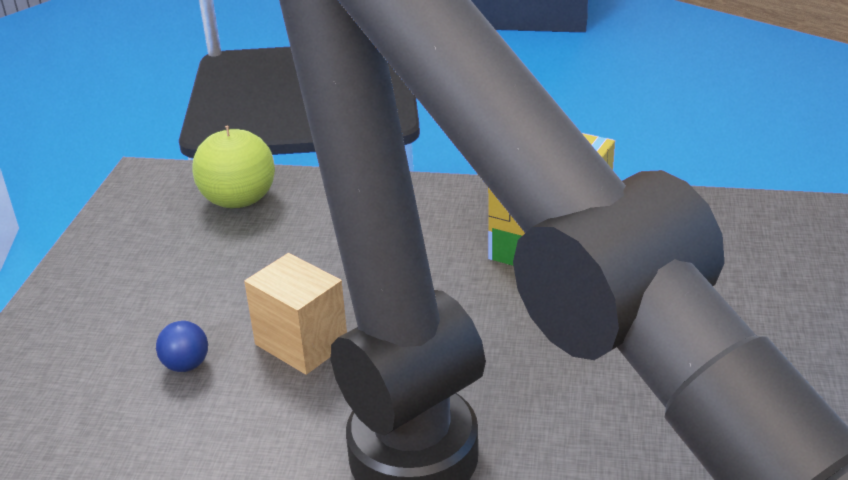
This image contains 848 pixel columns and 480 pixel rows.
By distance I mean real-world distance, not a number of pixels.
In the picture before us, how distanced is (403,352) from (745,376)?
0.249 metres

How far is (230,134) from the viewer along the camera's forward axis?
98.0 centimetres

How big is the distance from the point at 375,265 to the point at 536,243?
0.156 m

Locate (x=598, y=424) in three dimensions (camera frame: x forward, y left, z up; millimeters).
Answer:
(750, -126, -133)

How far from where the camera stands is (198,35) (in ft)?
11.234

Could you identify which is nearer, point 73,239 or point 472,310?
point 472,310

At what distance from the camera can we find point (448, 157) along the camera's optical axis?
106.52 inches

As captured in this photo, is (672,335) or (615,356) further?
(615,356)

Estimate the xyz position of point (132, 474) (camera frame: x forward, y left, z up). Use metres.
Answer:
(0.727, 0.204, -0.164)

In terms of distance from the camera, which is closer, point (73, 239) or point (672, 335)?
point (672, 335)

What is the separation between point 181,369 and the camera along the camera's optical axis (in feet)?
2.617

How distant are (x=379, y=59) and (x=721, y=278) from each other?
1.420ft

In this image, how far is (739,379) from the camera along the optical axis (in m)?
0.441

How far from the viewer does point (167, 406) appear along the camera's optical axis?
78.2cm

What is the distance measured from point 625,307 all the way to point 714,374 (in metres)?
0.048

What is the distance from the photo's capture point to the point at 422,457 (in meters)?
0.682

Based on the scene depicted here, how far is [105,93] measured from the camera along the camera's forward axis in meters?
3.093

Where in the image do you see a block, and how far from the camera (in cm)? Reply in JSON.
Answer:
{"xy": [296, 311], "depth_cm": 77.1}
